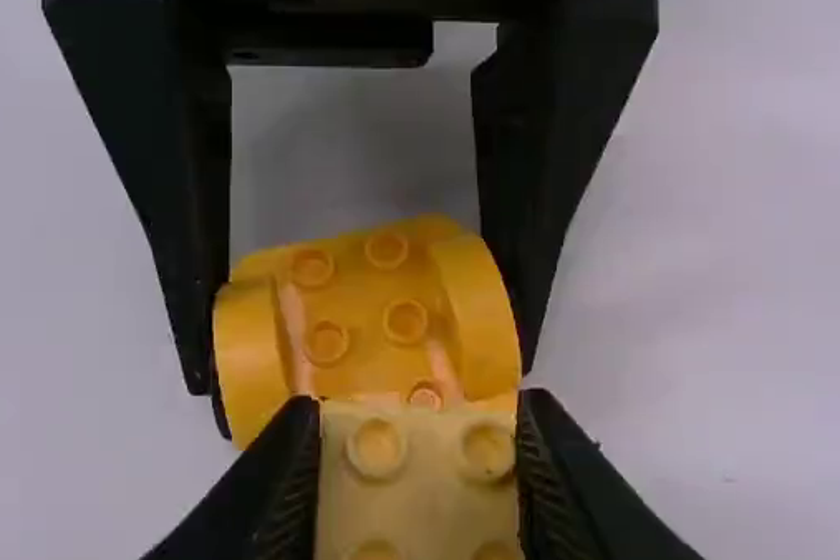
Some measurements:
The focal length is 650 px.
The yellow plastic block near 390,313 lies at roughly 5 inches from the camera.
